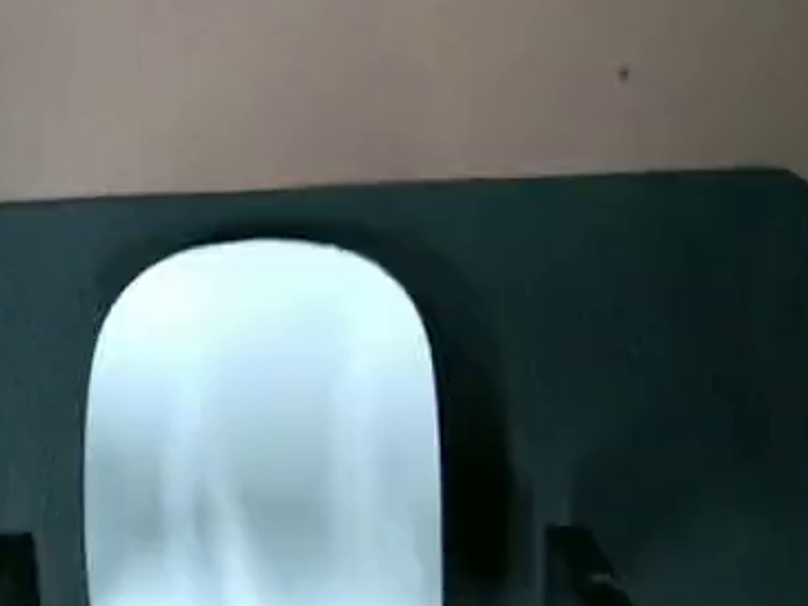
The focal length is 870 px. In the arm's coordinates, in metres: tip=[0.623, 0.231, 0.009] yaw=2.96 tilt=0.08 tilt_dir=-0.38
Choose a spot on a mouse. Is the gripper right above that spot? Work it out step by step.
Mouse: pixel (261, 455)
Where the gripper would land: (298, 537)
Error right in the image ≈ -0.004 m
Error up in the image ≈ 0.021 m
Image right, in the arm's axes = (cos(yaw), sin(yaw)) = (cos(2.96), sin(2.96)) = (-0.984, 0.181)
Image up, in the arm's axes = (-sin(yaw), cos(yaw)) = (-0.181, -0.984)
Move = error right · image right + error up · image up = -0.004 · (-0.984, 0.181) + 0.021 · (-0.181, -0.984) = (0.000, -0.021) m
Target = tip + move = (0.623, 0.231) + (0.000, -0.021) = (0.623, 0.210) m
Distance to move = √(0.000² + (-0.021)²) = 0.021 m
Lined up (within 0.02 m)? 0.021 ≥ 0.02, so no
